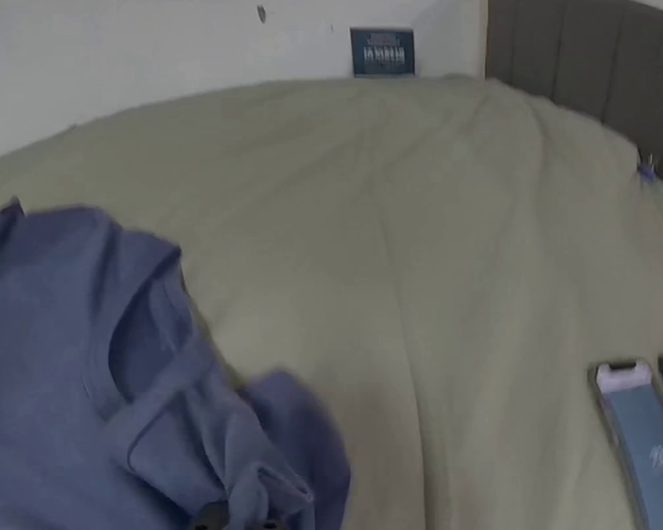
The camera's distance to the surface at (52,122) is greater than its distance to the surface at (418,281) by 0.577m.
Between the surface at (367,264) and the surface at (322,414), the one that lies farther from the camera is the surface at (367,264).
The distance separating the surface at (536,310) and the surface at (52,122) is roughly 1.217m.
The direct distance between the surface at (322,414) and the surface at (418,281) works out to 0.134m.
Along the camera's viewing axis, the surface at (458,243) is 0.318m out.
